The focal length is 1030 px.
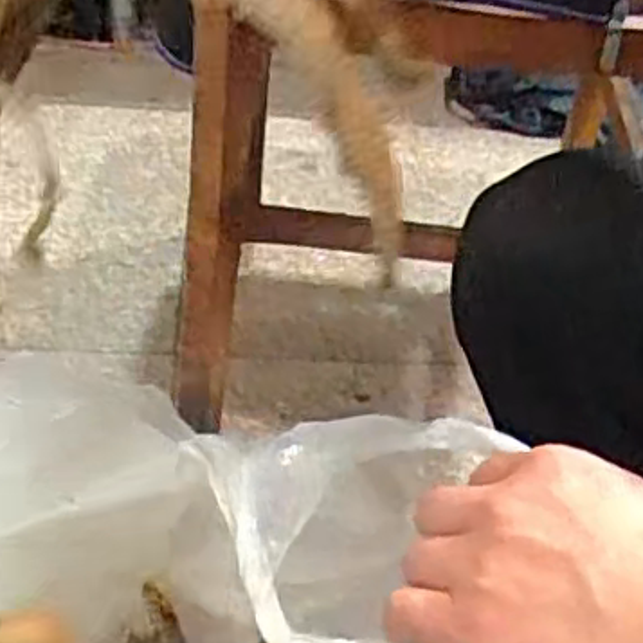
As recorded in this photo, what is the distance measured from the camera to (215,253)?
78.5cm

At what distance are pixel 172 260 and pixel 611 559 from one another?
0.902 m

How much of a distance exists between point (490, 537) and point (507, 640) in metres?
0.031

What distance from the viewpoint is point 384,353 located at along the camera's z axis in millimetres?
1059

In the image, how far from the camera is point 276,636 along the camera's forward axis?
1.254ft

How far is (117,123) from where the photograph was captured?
1420 mm

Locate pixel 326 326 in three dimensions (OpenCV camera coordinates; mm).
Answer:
(5, 6, 1088)

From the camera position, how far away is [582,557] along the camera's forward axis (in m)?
0.294

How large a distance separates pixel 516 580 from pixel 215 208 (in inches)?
19.79

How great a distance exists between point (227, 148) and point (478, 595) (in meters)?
0.477

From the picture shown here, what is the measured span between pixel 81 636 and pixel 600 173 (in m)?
0.431

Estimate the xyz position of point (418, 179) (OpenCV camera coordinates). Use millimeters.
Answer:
(133, -194, 1414)

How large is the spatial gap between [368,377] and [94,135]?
1.919 feet

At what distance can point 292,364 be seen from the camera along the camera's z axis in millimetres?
1028

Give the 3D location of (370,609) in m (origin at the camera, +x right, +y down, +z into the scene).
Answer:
(0.022, 0.132, 0.471)

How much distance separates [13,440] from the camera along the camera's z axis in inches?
21.92

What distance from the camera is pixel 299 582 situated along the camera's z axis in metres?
0.500

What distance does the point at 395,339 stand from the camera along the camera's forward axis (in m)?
1.081
